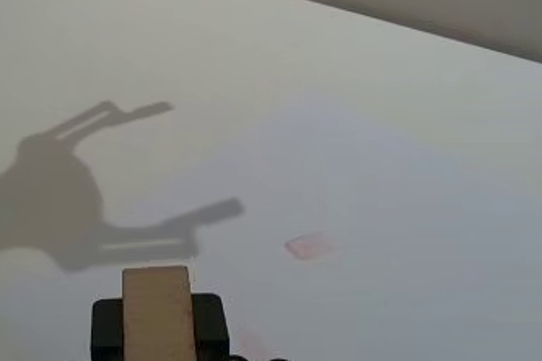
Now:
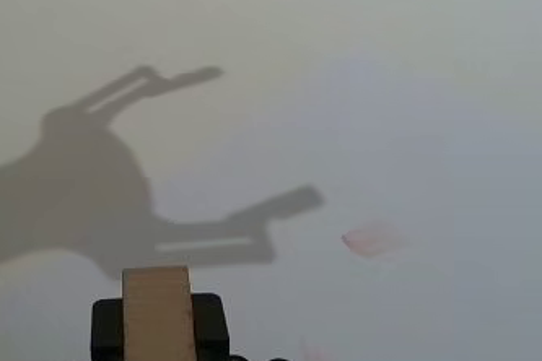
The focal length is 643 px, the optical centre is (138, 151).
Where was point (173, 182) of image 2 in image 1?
[122, 196]
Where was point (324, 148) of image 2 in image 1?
[250, 169]
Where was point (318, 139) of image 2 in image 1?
[245, 161]
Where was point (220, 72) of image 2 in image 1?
[171, 106]
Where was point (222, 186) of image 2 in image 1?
[162, 198]
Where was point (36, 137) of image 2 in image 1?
[12, 159]
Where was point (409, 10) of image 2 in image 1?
[335, 55]
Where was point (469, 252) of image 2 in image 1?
[357, 251]
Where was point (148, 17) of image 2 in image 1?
[114, 60]
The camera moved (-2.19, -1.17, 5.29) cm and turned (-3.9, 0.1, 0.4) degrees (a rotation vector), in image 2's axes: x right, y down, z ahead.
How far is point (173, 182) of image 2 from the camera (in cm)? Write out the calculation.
Same point in image 1: (122, 196)
Lens distortion: small
Corrected for the turn = (122, 196) rotated by (3.9, -0.1, -0.4) degrees = (121, 152)
Disparity in x = 121 - 173 = -52 px
Pixels from centre = 121 - 138 = -17 px
Depth = (focal length * move right - pixels from centre * move ahead) / disparity = (643 * (-2.19) - (-17) * 5.29) / (-52) = (-1408.17 - (-89.93)) / (-52) = -1318.24 / (-52) = 25.4 cm
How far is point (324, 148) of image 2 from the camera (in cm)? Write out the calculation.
Same point in image 1: (250, 169)
Lens distortion: small
Corrected for the turn = (250, 169) rotated by (3.9, -0.1, -0.4) degrees = (249, 124)
Disparity in x = 249 - 324 = -75 px
Pixels from centre = 249 - 138 = 111 px
Depth = (focal length * move right - pixels from centre * move ahead) / disparity = (643 * (-2.19) - 111 * 5.29) / (-75) = (-1408.17 - 587.19) / (-75) = -1995.36 / (-75) = 26.6 cm
